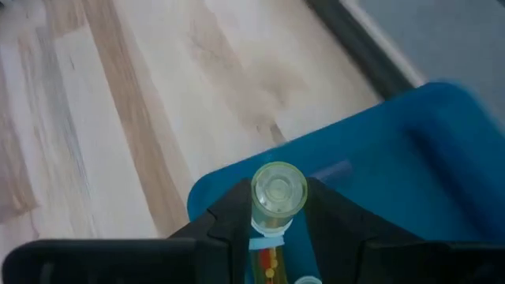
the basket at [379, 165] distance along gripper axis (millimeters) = 94
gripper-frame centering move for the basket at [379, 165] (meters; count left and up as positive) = [-0.093, -0.035]
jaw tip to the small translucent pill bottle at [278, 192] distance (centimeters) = 1.3
